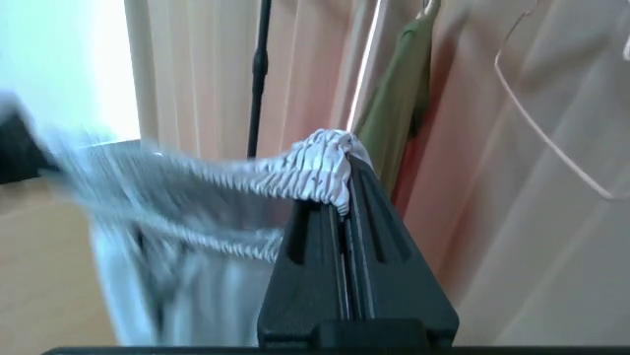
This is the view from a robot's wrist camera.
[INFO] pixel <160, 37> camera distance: 40 inches
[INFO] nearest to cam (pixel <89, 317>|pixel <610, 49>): pixel <610, 49>
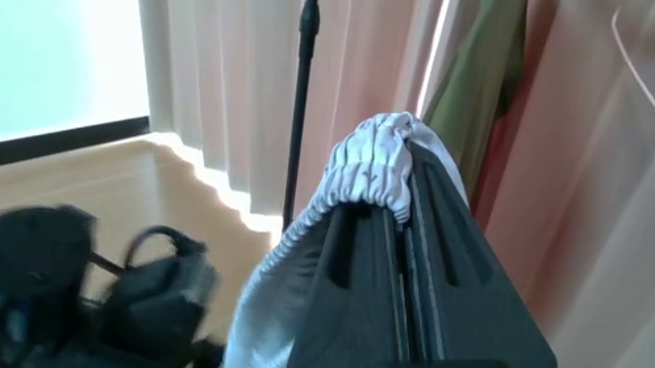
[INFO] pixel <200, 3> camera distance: 42 inches
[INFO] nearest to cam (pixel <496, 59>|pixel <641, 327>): pixel <496, 59>
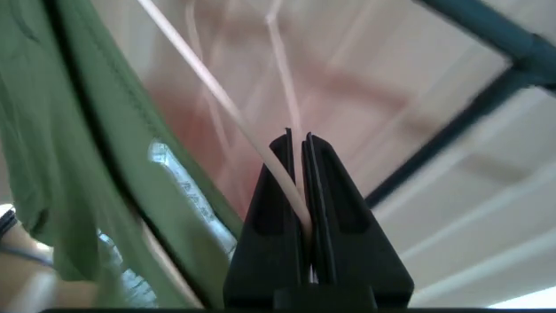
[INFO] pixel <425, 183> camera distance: 28 inches
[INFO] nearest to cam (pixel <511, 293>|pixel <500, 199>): pixel <500, 199>
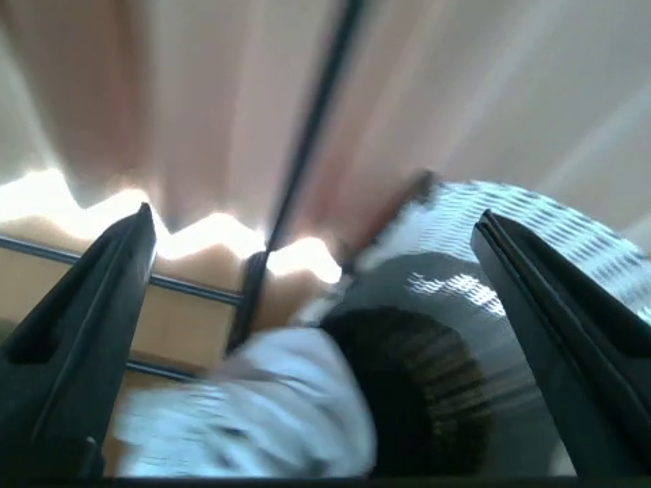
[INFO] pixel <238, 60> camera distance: 22 inches
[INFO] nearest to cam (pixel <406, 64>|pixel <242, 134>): pixel <406, 64>
